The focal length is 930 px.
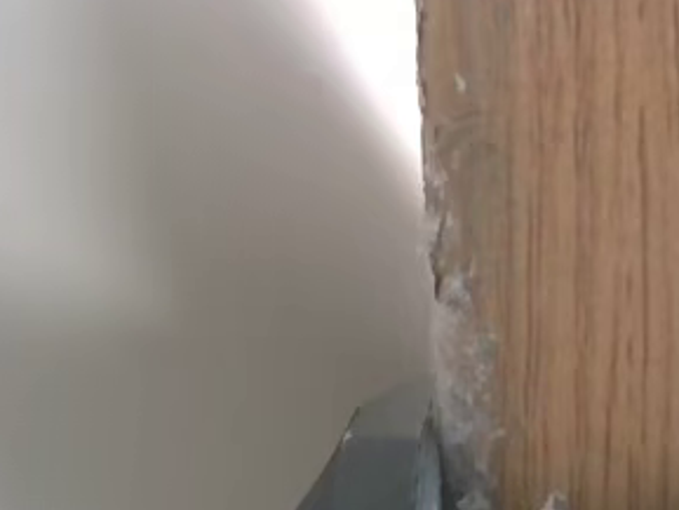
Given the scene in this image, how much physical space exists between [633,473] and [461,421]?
0.01 metres

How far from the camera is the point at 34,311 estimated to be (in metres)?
0.12

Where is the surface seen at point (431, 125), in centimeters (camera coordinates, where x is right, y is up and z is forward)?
(0.7, 1.0, 7.1)

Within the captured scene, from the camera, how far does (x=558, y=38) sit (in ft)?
0.22

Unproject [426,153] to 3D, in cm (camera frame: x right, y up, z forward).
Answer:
(0.7, 0.8, 7.2)

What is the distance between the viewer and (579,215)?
2.57 inches

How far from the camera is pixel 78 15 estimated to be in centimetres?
13.9

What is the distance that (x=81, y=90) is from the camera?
0.13 m

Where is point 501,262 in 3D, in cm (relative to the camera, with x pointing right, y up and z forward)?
(1.2, -0.1, 6.6)

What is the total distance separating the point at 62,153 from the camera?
0.419 feet

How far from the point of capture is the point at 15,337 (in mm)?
112

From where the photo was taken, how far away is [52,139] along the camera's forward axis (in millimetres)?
127

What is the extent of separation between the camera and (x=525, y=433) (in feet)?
0.21
